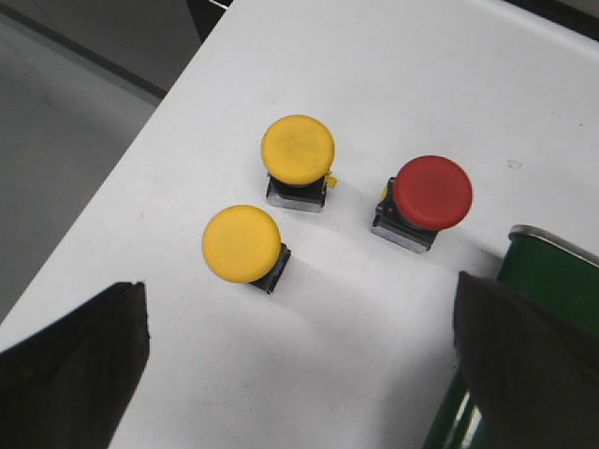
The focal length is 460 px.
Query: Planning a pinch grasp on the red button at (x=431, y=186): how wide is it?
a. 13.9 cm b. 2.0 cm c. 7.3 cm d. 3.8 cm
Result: d.
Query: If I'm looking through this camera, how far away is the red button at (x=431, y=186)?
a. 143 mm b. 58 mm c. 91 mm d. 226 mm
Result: d.
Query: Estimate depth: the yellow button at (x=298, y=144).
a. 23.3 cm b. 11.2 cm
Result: a.
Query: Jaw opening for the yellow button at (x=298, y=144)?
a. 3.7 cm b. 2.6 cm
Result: a.
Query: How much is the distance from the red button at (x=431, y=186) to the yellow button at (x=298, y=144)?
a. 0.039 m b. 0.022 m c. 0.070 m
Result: c.
